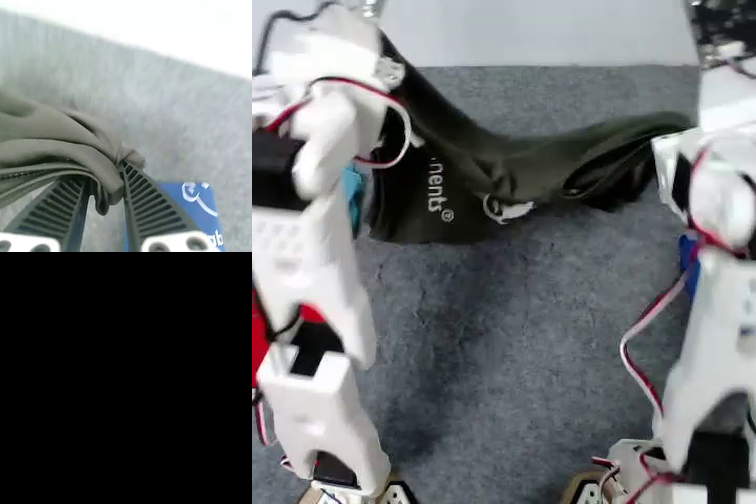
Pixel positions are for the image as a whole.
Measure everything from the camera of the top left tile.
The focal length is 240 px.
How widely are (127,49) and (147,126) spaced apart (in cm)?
16.6

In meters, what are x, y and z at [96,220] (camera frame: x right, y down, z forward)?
(-0.042, 0.134, 0.337)

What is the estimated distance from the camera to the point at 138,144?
398 millimetres

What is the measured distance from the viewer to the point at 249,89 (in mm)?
498

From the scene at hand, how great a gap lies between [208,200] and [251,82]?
0.921ft

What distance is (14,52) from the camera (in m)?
0.42

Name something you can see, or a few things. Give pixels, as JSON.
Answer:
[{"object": "olive shirt", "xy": [30, 141]}, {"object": "folded blue shirt", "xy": [190, 210]}]

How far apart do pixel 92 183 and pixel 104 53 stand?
379 millimetres

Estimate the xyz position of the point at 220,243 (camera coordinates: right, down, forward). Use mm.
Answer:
(131, 163, 337)

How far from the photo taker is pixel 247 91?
1.623ft

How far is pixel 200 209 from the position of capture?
0.35m

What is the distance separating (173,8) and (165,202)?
39.0 centimetres

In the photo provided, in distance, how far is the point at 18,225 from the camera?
0.08m

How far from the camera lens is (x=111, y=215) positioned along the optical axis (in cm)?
34.5

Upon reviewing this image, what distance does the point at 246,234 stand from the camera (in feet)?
1.23
